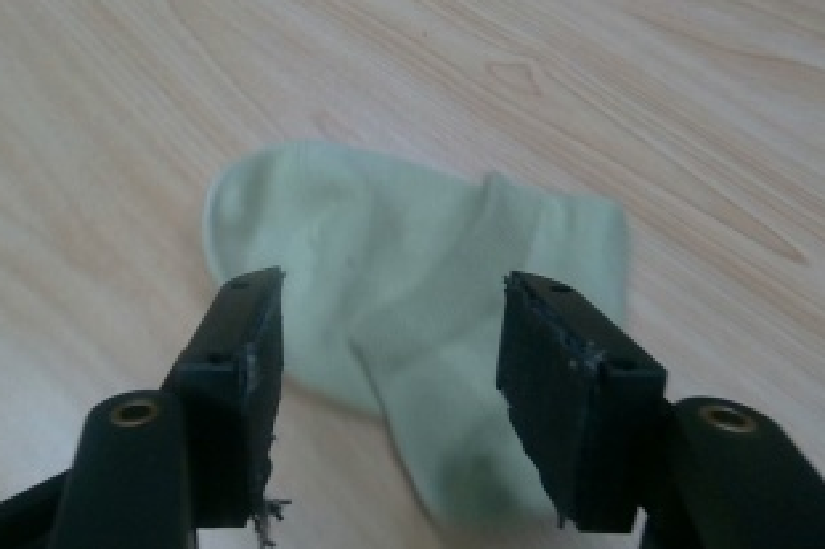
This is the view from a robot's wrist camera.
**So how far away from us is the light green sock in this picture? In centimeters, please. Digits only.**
17.2

